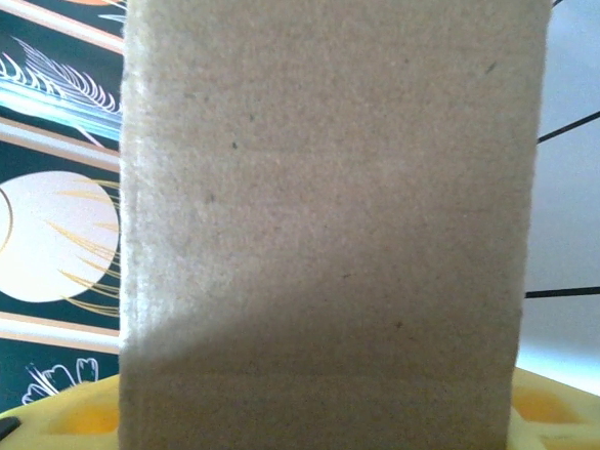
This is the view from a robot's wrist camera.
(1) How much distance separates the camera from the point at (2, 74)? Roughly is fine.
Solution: 74 centimeters
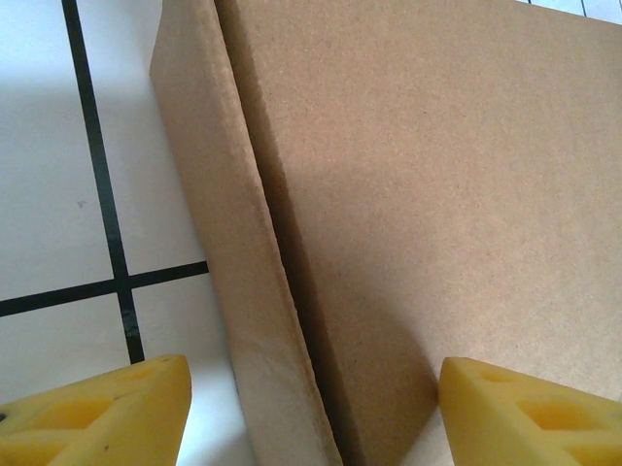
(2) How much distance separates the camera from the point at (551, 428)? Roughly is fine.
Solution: 7 centimeters
